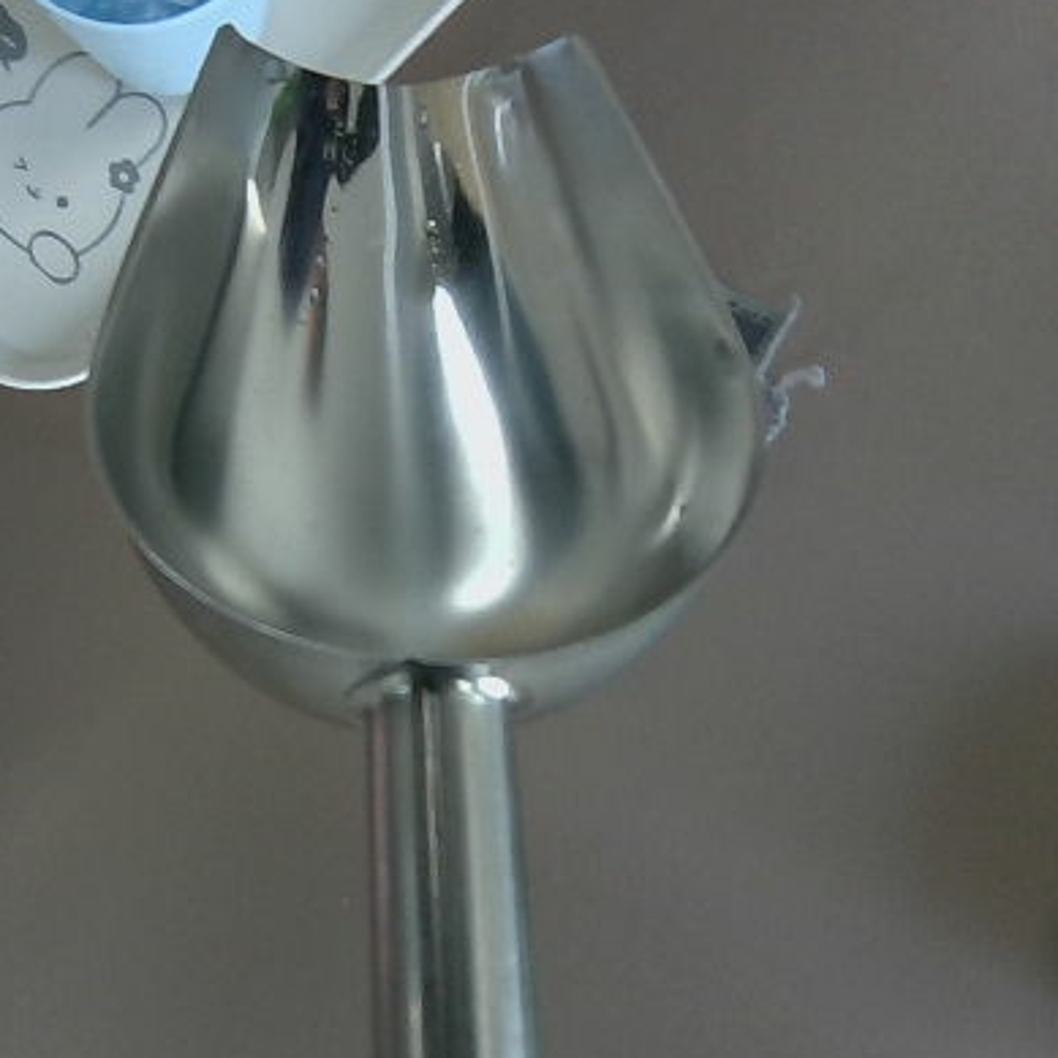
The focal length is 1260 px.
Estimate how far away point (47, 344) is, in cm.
38.4
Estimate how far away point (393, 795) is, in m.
0.12
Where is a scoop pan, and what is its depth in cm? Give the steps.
Position in the image: (422, 373)
Endpoints: (102, 469), (647, 639)
Apparent size = √((647 - 102)² + (639 - 469)²) = 571 px
Physical size ≈ 6.4 cm
Distance = focal length · physical size / apparent size = 1260 · 6.4 / 571 = 14.1 cm
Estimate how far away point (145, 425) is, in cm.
14.6
